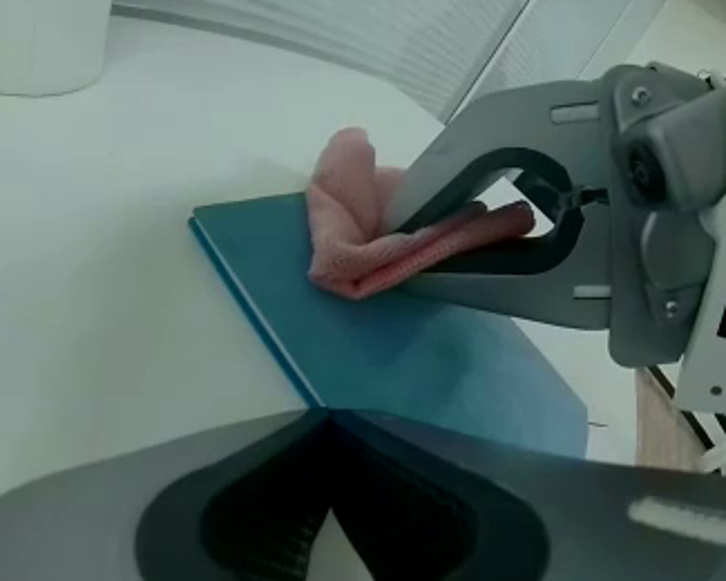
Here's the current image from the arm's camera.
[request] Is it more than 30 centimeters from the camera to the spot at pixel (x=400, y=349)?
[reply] nope
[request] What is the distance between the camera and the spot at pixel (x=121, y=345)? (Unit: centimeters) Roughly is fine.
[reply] Close to 10 centimeters.
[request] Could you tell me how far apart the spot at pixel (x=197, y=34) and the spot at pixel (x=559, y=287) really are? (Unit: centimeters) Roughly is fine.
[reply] It's about 44 centimeters.
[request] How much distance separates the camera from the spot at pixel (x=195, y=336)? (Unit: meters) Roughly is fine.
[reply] Looks like 0.12 meters.
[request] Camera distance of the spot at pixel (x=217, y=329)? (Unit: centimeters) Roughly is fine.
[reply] 12 centimeters or so.
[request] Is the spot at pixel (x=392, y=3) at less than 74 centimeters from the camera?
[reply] yep
